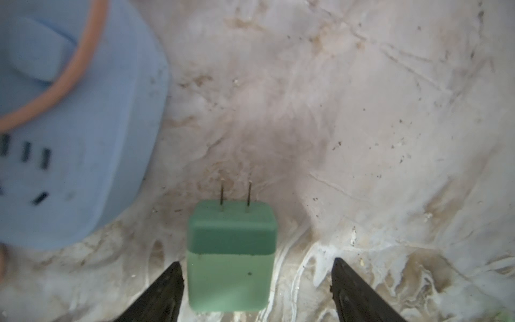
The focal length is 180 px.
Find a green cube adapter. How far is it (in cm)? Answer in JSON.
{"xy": [231, 228], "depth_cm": 8.0}
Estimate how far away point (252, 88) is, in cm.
9.3
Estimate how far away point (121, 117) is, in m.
0.06
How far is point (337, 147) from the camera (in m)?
0.10
